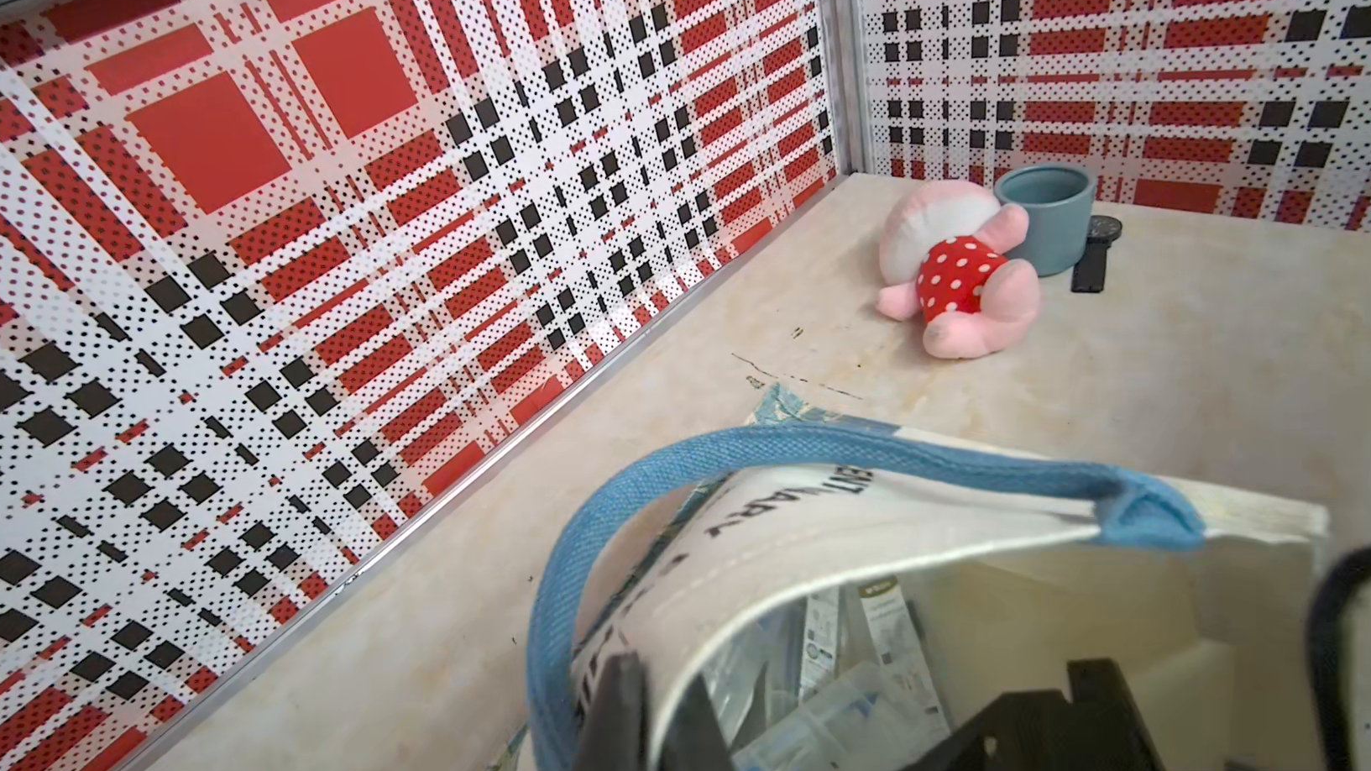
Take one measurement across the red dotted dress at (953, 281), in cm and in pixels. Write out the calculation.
Real span: about 5.3 cm
Edges: (922, 264), (979, 296)
Span in the image = sqrt((979 - 922)^2 + (296 - 264)^2) = 65 px
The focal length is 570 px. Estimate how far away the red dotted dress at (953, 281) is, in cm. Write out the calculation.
Distance from the camera = focal length * real span / span in the image = 570 * 5.3 / 65 = 46.5 cm
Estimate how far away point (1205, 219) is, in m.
0.529
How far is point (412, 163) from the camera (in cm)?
50.0
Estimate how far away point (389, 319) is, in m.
0.534
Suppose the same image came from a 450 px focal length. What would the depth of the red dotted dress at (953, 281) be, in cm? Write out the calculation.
Distance from the camera = focal length * real span / span in the image = 450 * 5.3 / 65 = 36.7 cm
